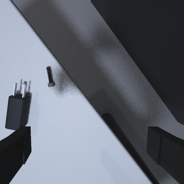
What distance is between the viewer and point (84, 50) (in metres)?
1.038

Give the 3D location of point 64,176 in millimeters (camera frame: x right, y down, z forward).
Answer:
(-44, 134, 242)

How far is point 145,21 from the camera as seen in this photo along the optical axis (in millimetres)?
641

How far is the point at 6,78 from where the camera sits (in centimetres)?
21.5

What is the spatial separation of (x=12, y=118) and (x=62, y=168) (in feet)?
0.370

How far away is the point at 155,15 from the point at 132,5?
0.400 feet

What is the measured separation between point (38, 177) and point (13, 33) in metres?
0.222

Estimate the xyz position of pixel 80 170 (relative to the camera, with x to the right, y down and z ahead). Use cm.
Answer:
(-1.8, 12.3, 24.3)

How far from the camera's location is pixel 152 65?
864 millimetres

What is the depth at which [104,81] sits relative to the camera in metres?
1.077

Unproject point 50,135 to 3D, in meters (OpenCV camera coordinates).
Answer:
(-0.064, 0.066, 0.231)

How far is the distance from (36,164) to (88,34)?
0.933m

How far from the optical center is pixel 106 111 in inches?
43.59

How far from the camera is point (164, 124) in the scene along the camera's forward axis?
3.781ft

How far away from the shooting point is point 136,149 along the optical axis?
3.819ft

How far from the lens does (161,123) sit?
3.772ft
